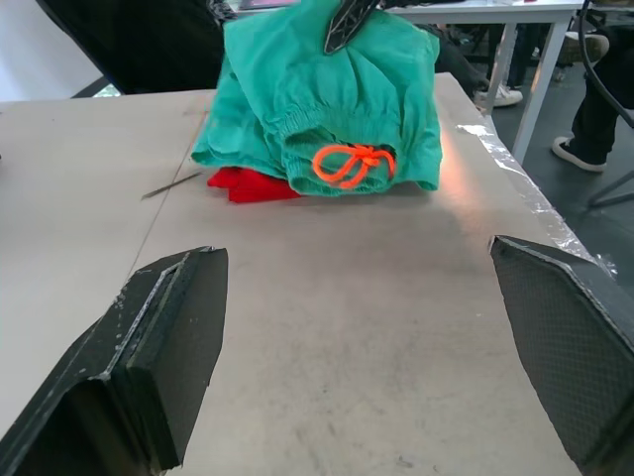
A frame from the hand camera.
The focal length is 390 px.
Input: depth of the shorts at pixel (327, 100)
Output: About 13.4 in
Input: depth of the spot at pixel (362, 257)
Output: About 13.0 in
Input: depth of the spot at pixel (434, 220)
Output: About 14.3 in
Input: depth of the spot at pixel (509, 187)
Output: About 15.5 in
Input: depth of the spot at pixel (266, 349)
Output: About 10.5 in
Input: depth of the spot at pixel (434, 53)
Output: About 14.8 in
